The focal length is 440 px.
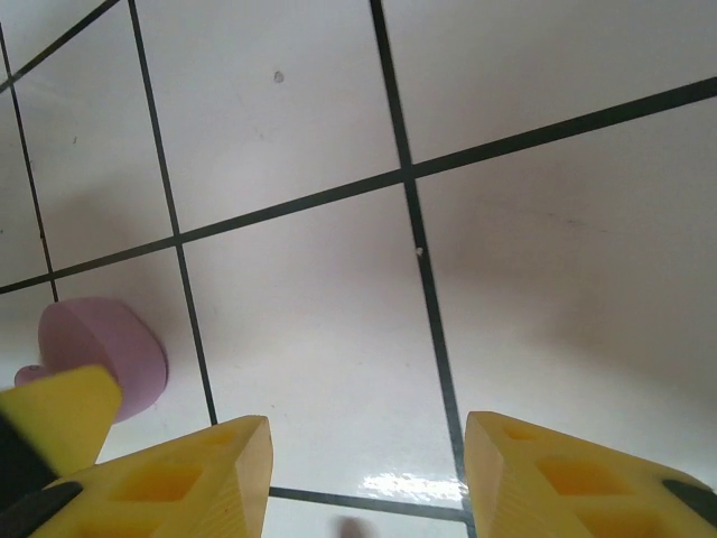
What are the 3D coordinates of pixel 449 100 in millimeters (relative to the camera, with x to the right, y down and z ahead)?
(24, -46, 116)

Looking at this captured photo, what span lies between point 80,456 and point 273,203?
0.099m

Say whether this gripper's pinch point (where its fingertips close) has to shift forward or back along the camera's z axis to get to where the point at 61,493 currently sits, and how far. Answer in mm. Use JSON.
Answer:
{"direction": "back", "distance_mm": 31}

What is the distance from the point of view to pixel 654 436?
0.102 metres

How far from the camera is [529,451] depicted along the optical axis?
0.072 m

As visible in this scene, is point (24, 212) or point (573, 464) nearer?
point (573, 464)

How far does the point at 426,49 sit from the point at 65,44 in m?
0.173

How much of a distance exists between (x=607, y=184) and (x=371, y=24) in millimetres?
77

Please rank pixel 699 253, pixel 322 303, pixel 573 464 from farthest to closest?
pixel 322 303 → pixel 699 253 → pixel 573 464

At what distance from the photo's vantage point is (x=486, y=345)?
0.390ft

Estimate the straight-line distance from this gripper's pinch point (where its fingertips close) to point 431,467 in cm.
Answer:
4.9

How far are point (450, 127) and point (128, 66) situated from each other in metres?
0.139

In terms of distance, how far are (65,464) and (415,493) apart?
4.11 inches

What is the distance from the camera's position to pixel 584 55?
0.100 metres

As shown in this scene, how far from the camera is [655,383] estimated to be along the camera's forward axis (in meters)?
0.101

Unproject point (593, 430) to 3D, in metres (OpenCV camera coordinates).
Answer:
(0.058, 0.039, 0.108)

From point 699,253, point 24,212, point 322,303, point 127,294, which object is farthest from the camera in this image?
point 24,212

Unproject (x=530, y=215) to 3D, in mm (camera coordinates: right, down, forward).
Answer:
(43, -14, 110)

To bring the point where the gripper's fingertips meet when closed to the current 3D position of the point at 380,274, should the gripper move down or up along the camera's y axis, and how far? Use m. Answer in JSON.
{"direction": "up", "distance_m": 0.034}

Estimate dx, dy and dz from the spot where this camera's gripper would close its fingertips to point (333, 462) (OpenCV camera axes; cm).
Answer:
(-1.0, 2.9, 5.6)

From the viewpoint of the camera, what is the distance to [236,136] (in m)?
0.153

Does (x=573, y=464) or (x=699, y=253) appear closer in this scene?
(x=573, y=464)

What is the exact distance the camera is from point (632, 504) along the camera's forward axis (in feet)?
0.189

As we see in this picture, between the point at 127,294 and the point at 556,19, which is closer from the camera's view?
the point at 556,19

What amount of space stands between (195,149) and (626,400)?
0.157 meters

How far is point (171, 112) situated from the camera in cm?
16.7

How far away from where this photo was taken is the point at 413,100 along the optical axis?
4.77 inches
